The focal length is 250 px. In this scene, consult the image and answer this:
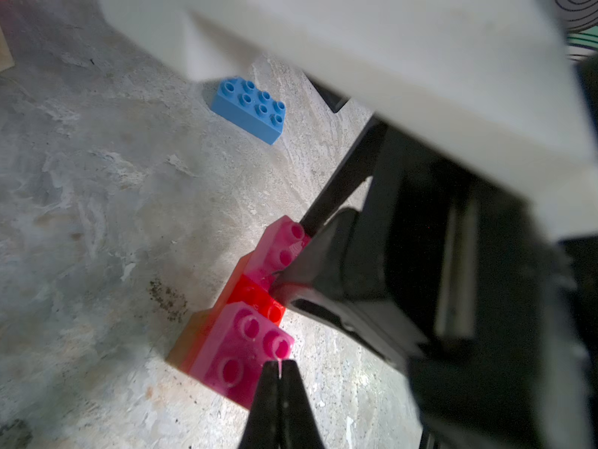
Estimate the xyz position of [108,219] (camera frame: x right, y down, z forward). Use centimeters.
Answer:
(-11.6, -0.3, 14.3)

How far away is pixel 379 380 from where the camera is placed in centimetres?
23.1

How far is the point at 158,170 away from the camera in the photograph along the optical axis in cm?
16.9

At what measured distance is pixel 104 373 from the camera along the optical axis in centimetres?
12.3

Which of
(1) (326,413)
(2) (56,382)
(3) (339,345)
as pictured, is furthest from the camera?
(3) (339,345)

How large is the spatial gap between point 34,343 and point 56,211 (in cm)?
6.5

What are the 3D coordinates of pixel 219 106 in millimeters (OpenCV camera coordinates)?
(-67, -92, 206)

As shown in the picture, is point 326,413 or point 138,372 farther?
point 326,413

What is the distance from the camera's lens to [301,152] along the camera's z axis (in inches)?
10.04

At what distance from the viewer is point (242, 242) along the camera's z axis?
190 mm

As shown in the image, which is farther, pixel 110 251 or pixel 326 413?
pixel 326 413

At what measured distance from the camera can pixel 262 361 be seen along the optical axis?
98 mm

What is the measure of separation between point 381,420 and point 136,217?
0.809 ft

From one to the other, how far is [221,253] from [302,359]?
0.098m

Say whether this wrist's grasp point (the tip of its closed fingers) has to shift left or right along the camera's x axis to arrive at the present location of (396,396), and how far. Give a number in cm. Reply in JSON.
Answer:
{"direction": "right", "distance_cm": 9.6}

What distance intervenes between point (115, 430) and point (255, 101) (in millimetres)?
230

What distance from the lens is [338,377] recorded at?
0.207 m

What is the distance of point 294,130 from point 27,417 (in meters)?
0.263

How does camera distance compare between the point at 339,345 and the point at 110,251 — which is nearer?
the point at 110,251

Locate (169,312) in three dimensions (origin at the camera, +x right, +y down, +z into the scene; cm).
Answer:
(-8.1, 5.2, 14.9)

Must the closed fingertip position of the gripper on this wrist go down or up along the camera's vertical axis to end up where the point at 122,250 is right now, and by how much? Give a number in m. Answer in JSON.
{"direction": "up", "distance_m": 0.037}

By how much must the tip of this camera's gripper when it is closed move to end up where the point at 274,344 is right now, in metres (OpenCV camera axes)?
(-0.002, -0.007, 0.006)

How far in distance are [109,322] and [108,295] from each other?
1.4cm

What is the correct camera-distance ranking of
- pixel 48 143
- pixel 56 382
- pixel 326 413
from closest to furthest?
1. pixel 56 382
2. pixel 48 143
3. pixel 326 413

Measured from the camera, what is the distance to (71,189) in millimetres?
136

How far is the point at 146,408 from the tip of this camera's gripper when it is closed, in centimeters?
9.4

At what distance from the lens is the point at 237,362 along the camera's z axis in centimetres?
9.3
